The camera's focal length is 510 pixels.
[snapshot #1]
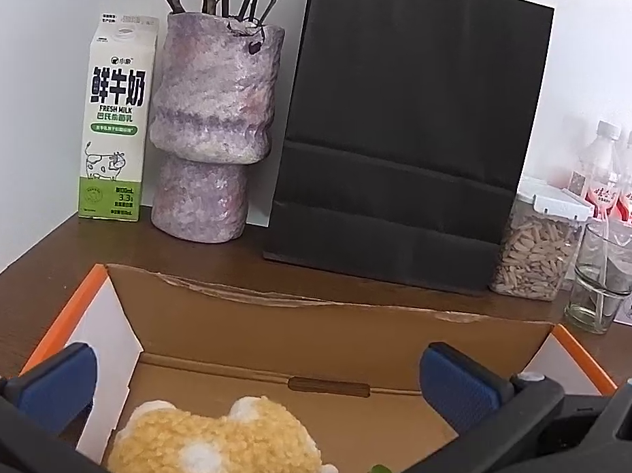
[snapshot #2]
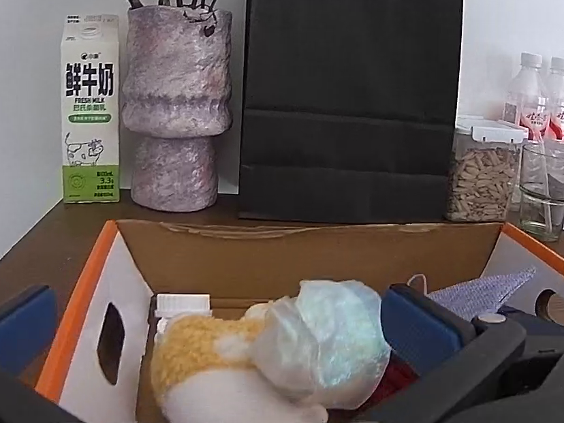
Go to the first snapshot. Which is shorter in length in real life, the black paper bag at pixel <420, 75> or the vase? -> The vase.
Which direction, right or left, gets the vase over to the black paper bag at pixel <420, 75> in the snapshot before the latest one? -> Right.
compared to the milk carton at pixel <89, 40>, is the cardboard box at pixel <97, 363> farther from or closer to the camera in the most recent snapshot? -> Closer.
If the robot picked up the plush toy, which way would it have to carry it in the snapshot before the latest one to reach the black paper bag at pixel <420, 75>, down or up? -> Up.
